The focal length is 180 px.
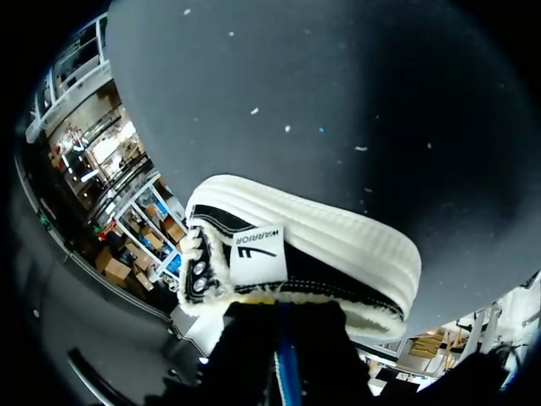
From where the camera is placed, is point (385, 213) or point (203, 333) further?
point (203, 333)

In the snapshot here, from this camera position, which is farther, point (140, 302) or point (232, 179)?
point (140, 302)

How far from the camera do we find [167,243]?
250.0 centimetres

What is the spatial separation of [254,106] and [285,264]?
8.9cm

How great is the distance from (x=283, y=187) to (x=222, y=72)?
0.089 m

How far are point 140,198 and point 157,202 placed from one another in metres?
0.303

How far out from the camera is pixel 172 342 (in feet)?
9.006

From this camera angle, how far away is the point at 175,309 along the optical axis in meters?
3.431

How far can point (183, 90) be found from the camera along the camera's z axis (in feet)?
0.341

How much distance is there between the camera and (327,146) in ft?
0.261

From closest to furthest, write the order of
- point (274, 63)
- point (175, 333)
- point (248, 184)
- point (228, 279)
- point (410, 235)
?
point (274, 63) → point (410, 235) → point (228, 279) → point (248, 184) → point (175, 333)

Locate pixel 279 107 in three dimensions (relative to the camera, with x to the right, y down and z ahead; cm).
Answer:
(-0.1, -5.5, 7.8)

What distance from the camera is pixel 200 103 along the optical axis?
10.7 centimetres

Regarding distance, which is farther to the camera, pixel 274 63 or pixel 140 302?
pixel 140 302

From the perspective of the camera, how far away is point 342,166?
0.082 meters

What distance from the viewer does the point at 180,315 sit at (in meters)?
3.333

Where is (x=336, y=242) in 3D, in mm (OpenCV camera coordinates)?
(29, 14, 92)

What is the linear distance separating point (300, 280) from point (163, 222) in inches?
124.27

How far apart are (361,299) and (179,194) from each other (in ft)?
1.545

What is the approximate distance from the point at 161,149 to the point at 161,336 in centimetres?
447.3

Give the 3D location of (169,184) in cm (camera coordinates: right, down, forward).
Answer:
(-32.2, -9.0, 42.9)

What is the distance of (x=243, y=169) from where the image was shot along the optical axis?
0.139 metres

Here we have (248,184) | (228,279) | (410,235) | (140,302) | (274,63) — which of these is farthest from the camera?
(140,302)
